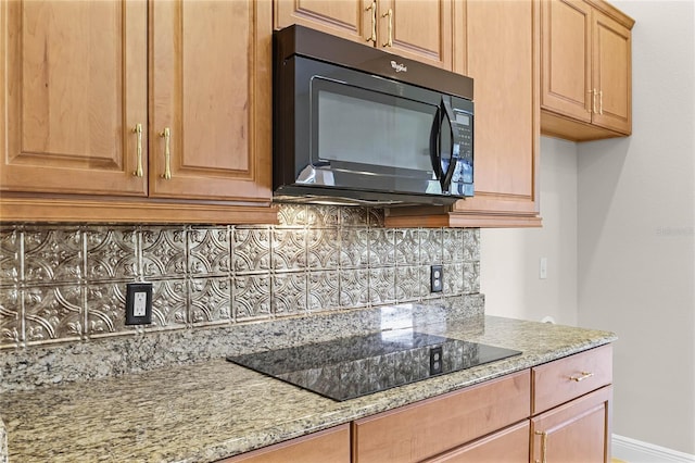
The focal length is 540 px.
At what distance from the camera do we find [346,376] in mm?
1438

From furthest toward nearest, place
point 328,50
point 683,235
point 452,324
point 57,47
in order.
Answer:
point 683,235 → point 452,324 → point 328,50 → point 57,47

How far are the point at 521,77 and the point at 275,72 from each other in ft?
3.72

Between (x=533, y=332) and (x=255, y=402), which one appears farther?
(x=533, y=332)

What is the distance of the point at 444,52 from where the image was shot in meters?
1.86

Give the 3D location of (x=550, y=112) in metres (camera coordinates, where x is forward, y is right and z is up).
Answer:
(2.36, 0.88, 0.52)

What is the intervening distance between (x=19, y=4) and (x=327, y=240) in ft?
3.75

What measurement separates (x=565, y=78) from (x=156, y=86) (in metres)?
1.91

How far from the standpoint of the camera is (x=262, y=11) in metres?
1.41

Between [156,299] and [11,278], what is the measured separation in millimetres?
358

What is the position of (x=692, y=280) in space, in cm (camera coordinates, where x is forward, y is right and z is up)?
(271, 172, -25)

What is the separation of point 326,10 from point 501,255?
5.26 ft

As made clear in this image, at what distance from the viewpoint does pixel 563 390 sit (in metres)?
1.83

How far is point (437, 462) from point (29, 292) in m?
1.10

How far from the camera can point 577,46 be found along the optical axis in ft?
8.32

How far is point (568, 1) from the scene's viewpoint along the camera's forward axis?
2488 mm

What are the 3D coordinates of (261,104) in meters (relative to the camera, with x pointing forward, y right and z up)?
(1.41, -0.22, 0.33)

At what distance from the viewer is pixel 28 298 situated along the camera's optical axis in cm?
131

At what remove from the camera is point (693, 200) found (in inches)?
106

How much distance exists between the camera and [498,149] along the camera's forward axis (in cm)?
203

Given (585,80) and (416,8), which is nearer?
(416,8)

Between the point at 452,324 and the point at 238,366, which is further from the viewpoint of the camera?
the point at 452,324

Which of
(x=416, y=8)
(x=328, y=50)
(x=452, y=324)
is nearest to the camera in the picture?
(x=328, y=50)
